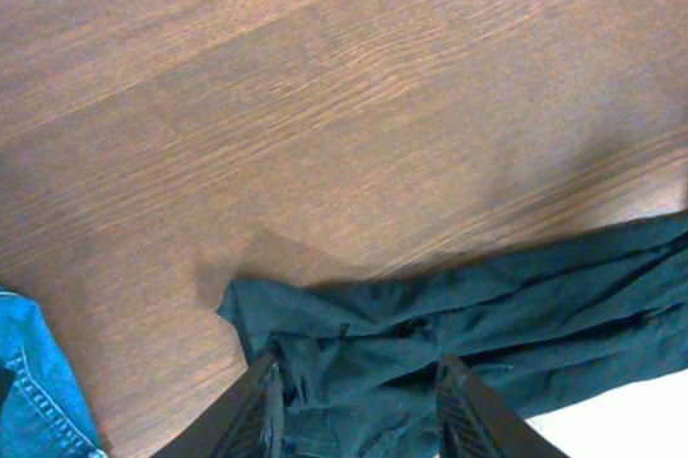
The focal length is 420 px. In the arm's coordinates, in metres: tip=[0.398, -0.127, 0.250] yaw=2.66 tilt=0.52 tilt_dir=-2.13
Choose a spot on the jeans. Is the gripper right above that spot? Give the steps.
Jeans: pixel (17, 369)
Where the gripper would land: (346, 289)
Gap right in the image ≈ -0.251 m
Gap up in the image ≈ -0.062 m
Image right, in the arm's axes = (cos(yaw), sin(yaw)) = (cos(2.66), sin(2.66)) = (-0.886, 0.463)
Image up, in the arm's axes = (-sin(yaw), cos(yaw)) = (-0.463, -0.886)
Move = gap right · image right + gap up · image up = -0.251 · (-0.886, 0.463) + (-0.062) · (-0.463, -0.886) = (0.251, -0.061) m
Goal = tip + move = (0.398, -0.127) + (0.251, -0.061) = (0.649, -0.188) m
Length of the move = √(0.251² + (-0.061)²) = 0.258 m
Lined up (within 0.02 m)? 0.258 ≥ 0.02, so no
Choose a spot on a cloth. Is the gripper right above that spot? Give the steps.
Cloth: pixel (501, 317)
Where the gripper would land: (346, 289)
Gap right in the image ≈ 0.130 m
Gap up in the image ≈ -0.022 m
Image right, in the arm's axes = (cos(yaw), sin(yaw)) = (cos(2.66), sin(2.66)) = (-0.886, 0.463)
Image up, in the arm's axes = (-sin(yaw), cos(yaw)) = (-0.463, -0.886)
Move = gap right · image right + gap up · image up = 0.130 · (-0.886, 0.463) + (-0.022) · (-0.463, -0.886) = (-0.105, 0.080) m
Goal = tip + move = (0.398, -0.127) + (-0.105, 0.080) = (0.293, -0.047) m
Length of the move = √((-0.105)² + 0.080²) = 0.132 m
Lined up (within 0.02 m)? 0.132 ≥ 0.02, so no
